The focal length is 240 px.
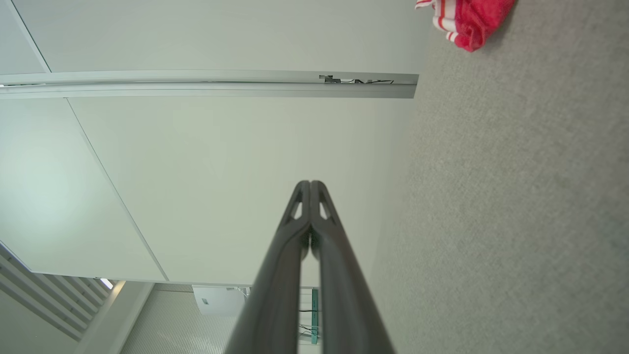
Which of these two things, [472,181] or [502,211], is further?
[472,181]

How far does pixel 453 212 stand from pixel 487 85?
0.08 m

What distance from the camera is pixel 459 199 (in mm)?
160

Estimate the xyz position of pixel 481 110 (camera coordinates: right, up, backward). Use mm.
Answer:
(101, 38, -143)

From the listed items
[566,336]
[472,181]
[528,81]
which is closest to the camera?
[566,336]

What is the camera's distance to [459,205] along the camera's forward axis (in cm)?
15.9

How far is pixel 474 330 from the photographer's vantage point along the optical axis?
0.14 m

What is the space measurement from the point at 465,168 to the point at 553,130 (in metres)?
0.06

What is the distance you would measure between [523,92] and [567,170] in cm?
4.5

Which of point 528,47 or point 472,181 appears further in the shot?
point 472,181

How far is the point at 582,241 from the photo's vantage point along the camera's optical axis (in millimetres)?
86

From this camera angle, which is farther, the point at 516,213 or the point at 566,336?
the point at 516,213

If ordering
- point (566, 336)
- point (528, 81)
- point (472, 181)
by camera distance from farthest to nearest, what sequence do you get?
point (472, 181)
point (528, 81)
point (566, 336)

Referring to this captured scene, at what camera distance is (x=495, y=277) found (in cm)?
12.6

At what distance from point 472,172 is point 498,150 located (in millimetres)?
23

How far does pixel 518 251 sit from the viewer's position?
0.372ft

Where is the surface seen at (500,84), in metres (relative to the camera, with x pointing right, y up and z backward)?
(0.103, 0.049, -0.130)

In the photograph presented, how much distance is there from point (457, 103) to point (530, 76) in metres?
0.06

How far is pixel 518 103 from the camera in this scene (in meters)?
0.12

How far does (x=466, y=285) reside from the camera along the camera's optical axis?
14.9 centimetres

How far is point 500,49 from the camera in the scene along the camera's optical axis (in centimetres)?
13.1

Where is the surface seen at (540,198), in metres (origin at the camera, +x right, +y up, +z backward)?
(0.101, -0.011, -0.104)
